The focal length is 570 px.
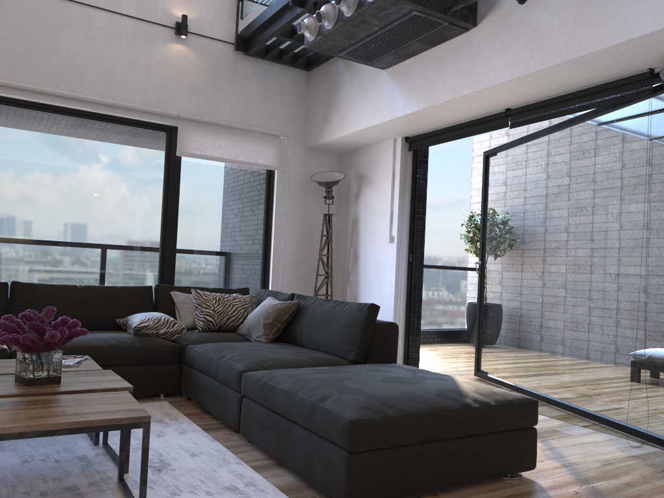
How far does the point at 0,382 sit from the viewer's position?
7.46 feet

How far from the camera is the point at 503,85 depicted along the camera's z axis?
351cm

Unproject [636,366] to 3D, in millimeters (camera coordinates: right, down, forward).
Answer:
(1800, 644, 3399)

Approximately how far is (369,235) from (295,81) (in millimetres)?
1659

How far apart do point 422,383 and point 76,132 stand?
3.54 metres

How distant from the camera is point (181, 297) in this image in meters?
4.34

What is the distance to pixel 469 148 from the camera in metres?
42.9

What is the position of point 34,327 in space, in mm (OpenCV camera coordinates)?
(-1168, 272, 2254)

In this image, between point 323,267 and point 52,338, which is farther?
point 323,267

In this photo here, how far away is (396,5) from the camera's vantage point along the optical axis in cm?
343

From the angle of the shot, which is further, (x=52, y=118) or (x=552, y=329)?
(x=52, y=118)

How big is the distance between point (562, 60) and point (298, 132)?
2892mm

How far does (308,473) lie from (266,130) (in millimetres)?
3702

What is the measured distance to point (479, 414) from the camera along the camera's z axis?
91.7 inches

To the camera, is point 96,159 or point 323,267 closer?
point 96,159

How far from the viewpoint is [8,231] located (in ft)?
14.2

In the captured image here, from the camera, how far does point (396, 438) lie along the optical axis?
2.11 metres

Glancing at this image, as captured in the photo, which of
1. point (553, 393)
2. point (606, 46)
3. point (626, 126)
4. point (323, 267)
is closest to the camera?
point (606, 46)

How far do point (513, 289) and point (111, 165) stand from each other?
345cm

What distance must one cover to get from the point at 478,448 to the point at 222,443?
1.23 m

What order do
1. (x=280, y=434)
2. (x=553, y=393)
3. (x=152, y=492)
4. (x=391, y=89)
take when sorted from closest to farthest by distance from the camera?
(x=152, y=492), (x=280, y=434), (x=553, y=393), (x=391, y=89)

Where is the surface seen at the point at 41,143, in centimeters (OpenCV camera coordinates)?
(-225, -89, 446)

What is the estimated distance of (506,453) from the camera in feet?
7.94
